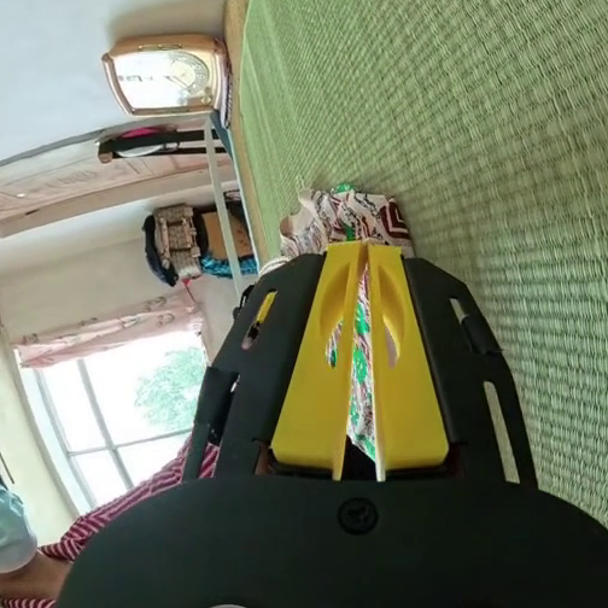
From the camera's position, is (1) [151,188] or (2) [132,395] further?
(2) [132,395]

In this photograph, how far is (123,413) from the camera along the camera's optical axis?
110.25 inches

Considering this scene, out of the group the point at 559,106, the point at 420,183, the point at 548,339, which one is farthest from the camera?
the point at 420,183

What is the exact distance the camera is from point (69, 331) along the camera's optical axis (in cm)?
248.4

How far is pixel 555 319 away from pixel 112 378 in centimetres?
327.4

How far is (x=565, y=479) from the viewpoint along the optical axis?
0.352 ft

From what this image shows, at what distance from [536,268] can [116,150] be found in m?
1.374

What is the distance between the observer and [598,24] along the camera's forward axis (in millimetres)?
46

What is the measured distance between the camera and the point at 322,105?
0.256 meters

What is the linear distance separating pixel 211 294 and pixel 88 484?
7.729 feet

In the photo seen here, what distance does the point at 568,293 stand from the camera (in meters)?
0.093

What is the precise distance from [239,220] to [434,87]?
7.131 ft

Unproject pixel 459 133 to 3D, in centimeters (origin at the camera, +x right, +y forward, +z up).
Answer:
(6.5, 12.0, 7.2)

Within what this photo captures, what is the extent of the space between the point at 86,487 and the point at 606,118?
4020mm

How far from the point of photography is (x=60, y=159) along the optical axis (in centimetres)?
111.2

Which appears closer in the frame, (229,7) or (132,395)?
(229,7)

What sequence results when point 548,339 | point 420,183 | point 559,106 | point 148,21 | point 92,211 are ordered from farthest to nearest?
point 92,211
point 148,21
point 420,183
point 548,339
point 559,106

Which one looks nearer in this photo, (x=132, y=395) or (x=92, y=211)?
(x=92, y=211)

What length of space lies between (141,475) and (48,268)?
2.031 m

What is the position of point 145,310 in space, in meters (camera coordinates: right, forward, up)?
(-1.282, 2.599, -0.076)

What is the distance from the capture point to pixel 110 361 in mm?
2738

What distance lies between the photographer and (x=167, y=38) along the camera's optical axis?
2.052ft

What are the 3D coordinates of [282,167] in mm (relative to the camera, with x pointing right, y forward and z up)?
(-34, 452, 191)
